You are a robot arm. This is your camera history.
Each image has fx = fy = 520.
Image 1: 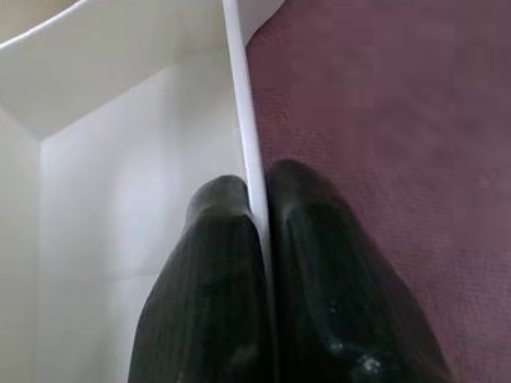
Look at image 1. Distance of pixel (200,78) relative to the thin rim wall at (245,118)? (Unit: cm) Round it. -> 6 centimetres.
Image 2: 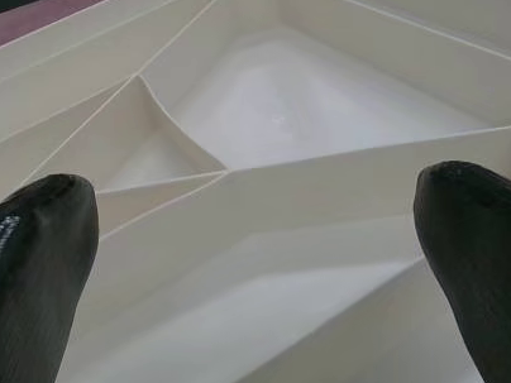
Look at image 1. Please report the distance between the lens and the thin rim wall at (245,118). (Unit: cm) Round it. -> 9 centimetres.
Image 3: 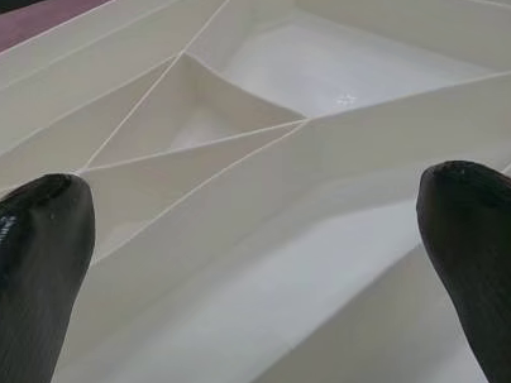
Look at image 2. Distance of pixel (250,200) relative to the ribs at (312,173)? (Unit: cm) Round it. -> 2 centimetres.
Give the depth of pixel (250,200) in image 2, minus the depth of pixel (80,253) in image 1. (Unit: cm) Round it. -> 4 centimetres.
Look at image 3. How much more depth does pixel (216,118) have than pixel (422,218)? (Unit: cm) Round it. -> 13 centimetres.
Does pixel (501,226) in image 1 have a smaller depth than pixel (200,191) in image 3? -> Yes.
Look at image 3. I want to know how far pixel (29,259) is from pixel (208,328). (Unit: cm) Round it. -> 10 centimetres.
